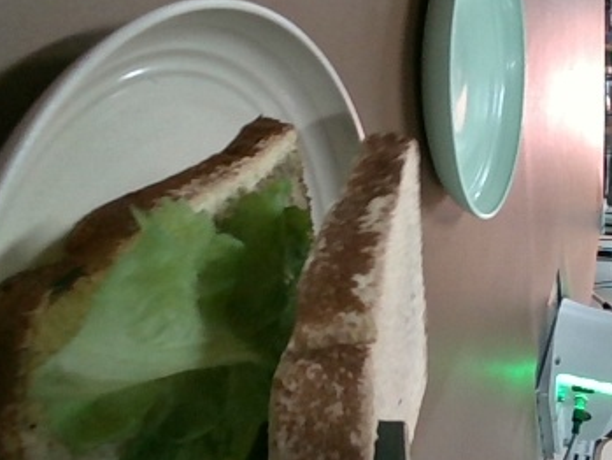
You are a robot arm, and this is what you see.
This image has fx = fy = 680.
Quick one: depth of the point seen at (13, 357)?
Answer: 16.1 centimeters from the camera.
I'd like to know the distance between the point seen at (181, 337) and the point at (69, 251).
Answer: About 3.7 centimeters apart.
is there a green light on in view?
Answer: Yes, on the white device
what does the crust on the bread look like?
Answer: It's brown and mottled, with pale patches where the lighter bread shows through.
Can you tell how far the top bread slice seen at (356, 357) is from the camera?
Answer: I'd estimate 13.2 centimeters.
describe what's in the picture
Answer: A sideways close-up of sliced bread and green lettuce at a white plate, with a pale green dish and a white device glowing green further along the table.
